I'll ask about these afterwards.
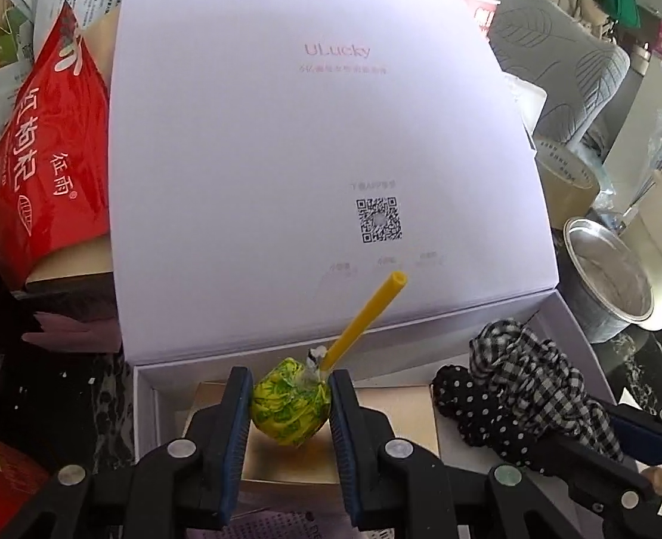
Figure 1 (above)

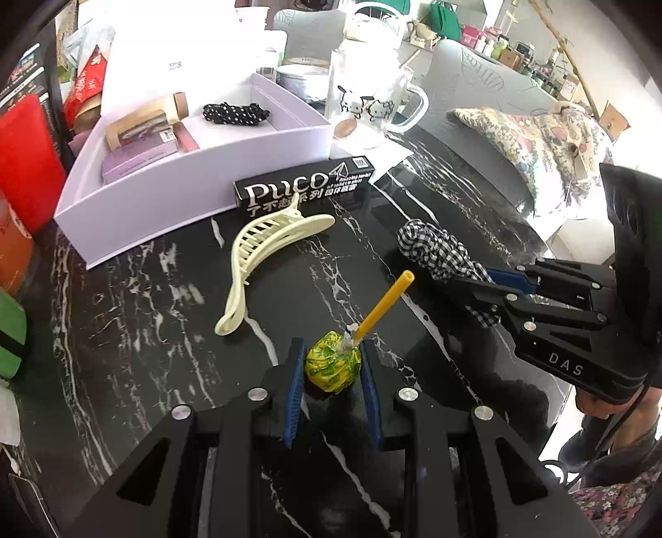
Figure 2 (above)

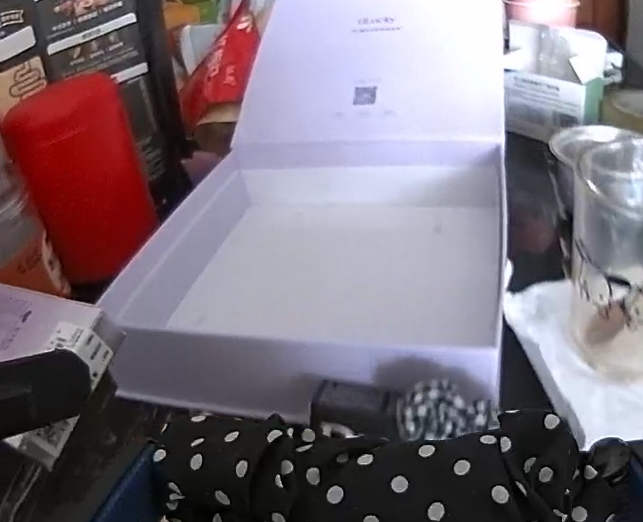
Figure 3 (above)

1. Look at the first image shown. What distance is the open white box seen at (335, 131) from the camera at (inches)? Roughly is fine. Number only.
6
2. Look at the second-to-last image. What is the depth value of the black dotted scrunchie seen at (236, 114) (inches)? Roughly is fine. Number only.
9
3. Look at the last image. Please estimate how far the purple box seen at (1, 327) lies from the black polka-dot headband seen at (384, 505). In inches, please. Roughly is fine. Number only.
6
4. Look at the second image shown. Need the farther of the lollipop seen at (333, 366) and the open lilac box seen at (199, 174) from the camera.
open lilac box
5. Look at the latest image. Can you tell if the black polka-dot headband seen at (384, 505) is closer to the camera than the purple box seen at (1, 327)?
Yep
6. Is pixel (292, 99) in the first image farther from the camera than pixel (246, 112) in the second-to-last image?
Nope
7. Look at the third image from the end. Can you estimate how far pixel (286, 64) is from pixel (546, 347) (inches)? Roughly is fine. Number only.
6
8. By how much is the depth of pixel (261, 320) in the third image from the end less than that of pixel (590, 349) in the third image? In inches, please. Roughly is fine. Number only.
5
